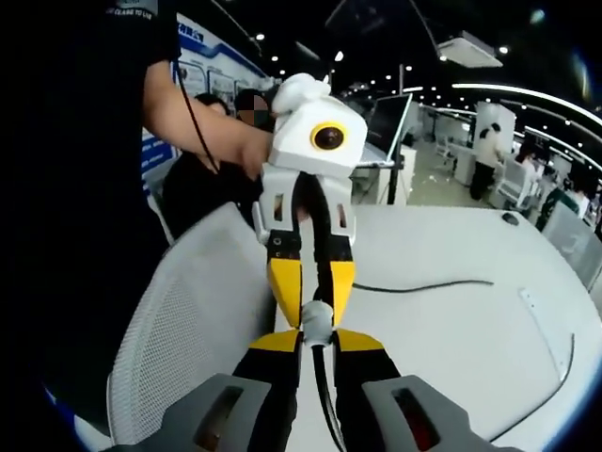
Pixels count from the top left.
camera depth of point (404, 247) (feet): 1.5
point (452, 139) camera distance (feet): 11.8
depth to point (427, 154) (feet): 13.5
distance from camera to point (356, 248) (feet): 1.5
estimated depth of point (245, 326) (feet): 0.9
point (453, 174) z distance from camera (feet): 11.0
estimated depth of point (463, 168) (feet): 9.5
